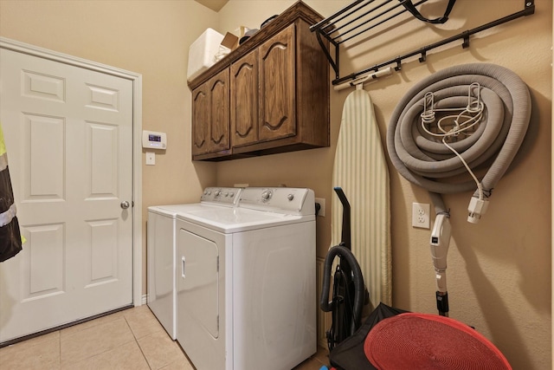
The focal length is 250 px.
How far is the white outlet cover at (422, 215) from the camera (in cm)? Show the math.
Edge pixels: (421, 203), (421, 228)
Real size ≈ 13.1 cm
Size in the image = 228 - 203 = 25 px
Depth = focal length · real size / size in the image = 250 · 13.1 / 25 = 131.0 cm
